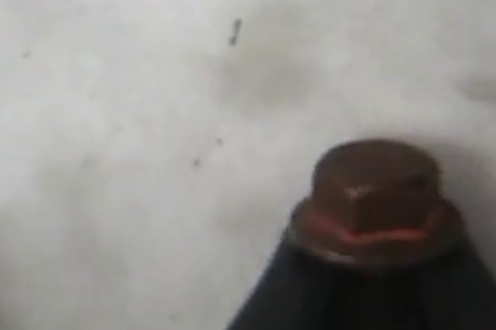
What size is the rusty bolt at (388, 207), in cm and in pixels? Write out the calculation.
Actual size: about 1.9 cm
Opposite edges: (312, 190), (459, 223)
Size in the image = sqrt((459 - 312)^2 + (223 - 190)^2) = 151 px
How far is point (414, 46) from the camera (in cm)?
11.6
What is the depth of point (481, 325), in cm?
8.9
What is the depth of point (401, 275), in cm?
10.3
